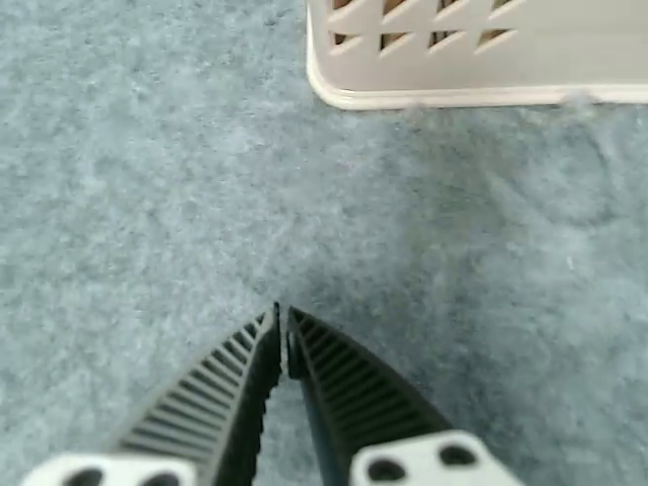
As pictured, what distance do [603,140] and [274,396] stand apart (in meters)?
0.135

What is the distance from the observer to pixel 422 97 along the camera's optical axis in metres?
0.154

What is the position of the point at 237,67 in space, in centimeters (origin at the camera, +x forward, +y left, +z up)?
(17.2, 3.2, 6.7)

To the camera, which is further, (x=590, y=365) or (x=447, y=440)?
(x=590, y=365)

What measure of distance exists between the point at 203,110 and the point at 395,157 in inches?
2.85

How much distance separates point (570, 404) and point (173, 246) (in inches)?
5.29

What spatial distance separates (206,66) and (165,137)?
0.032m

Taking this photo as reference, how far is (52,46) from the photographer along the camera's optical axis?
18.2 cm

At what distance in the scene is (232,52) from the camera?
17.4 cm

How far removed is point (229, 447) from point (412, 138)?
116 millimetres

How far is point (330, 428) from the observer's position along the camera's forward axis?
0.271 ft

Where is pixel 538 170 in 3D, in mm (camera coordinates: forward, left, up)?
(151, -71, 25)

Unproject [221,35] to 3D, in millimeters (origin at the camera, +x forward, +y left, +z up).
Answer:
(176, 39, 81)

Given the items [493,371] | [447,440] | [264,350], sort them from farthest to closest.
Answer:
1. [493,371]
2. [264,350]
3. [447,440]

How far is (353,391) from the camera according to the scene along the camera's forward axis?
9.2cm

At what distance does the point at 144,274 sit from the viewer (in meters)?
0.156

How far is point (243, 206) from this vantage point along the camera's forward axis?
158 mm

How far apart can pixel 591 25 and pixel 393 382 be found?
108mm

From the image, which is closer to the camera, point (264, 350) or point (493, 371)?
point (264, 350)

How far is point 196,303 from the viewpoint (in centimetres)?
15.2

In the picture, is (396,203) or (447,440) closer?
(447,440)

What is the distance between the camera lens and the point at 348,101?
158 mm

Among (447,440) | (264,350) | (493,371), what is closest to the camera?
(447,440)
